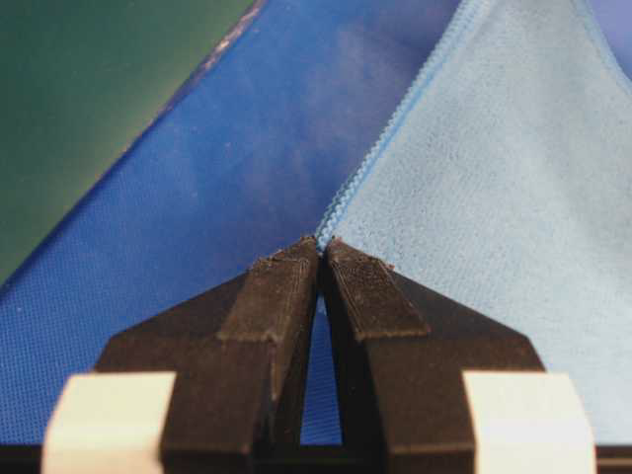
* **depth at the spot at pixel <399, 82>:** 258 millimetres
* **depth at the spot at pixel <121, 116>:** 256 millimetres
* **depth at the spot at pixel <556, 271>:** 223 millimetres
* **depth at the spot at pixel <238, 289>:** 106 millimetres
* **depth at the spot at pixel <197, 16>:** 277 millimetres
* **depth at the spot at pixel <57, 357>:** 216 millimetres
